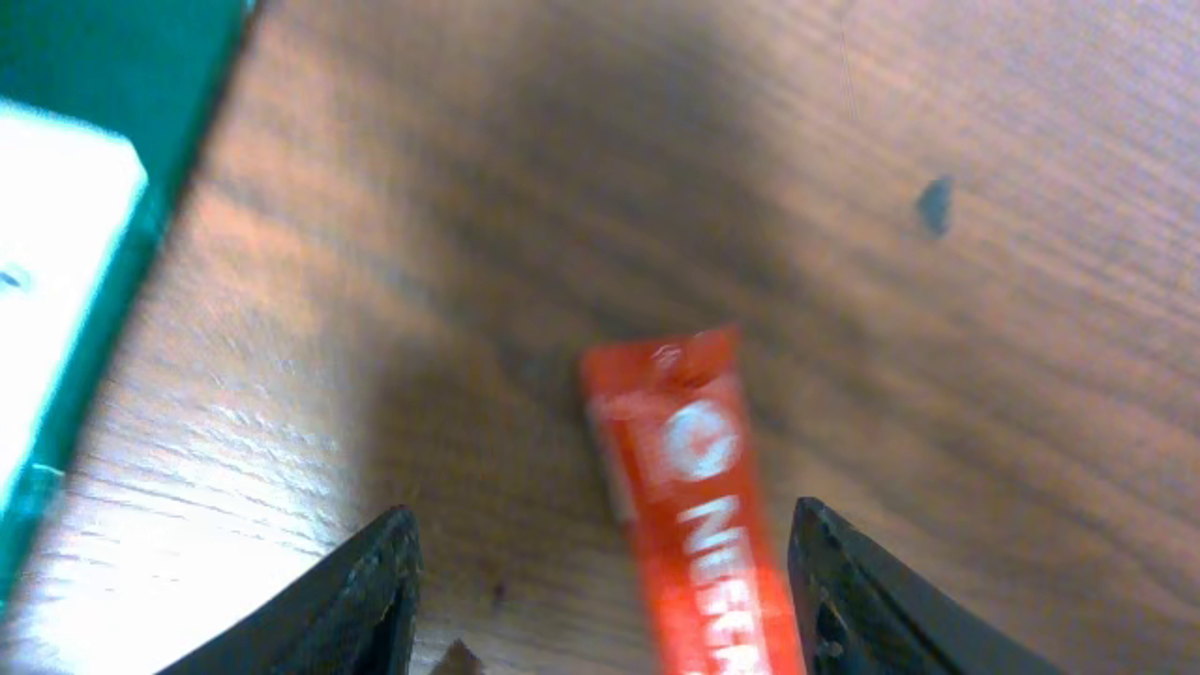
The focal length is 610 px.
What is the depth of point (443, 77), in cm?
13.0
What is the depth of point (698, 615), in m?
0.124
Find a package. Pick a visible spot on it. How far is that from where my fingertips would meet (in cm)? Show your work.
Where the fingertips would meet: at (593, 558), depth ≈ 9.5 cm
Package: at (660, 383), depth ≈ 12.9 cm
Ahead = object depth − fingertip depth = 12.9 − 9.5 = 3.4 cm
Right of the fingertips ≈ 1.4 cm
Down from the fingertips ≈ -2.5 cm
Straight-line distance = √(ahead² + right² + down²) = √(3.4² + 1.4² + (-2.5)²) = 4.4 cm
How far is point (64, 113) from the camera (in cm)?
10.2
